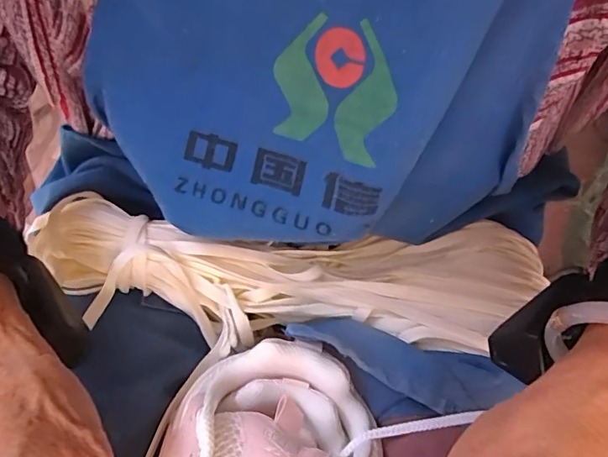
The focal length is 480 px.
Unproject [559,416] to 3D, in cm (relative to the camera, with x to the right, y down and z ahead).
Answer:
(9.0, 6.6, 16.9)

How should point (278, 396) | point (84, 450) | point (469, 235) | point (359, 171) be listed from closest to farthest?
point (84, 450) < point (359, 171) < point (278, 396) < point (469, 235)

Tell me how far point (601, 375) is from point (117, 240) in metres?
0.255

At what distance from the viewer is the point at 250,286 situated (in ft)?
0.985

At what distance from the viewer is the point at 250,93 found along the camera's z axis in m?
0.243

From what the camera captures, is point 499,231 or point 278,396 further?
point 499,231

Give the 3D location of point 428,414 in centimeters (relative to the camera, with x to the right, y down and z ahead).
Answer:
(6.8, 10.1, 26.2)

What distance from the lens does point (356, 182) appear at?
22.9cm

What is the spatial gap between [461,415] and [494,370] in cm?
3.2

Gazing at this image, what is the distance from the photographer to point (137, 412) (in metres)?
0.255

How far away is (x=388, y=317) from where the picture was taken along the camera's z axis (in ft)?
0.942

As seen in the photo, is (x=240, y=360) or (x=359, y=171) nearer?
(x=359, y=171)

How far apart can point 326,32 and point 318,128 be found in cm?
4.4

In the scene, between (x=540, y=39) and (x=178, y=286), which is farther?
(x=178, y=286)

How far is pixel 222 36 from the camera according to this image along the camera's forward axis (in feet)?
0.745

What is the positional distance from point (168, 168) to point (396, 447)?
19.6cm

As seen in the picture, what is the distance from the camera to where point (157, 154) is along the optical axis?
10.71 inches

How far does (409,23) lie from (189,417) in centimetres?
19.7

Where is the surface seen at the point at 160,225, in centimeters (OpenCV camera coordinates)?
(-9.0, -0.2, 30.4)

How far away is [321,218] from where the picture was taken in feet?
0.810

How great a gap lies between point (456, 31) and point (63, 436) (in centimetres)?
20.7

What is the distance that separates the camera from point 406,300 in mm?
292

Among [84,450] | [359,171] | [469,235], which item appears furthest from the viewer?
[469,235]
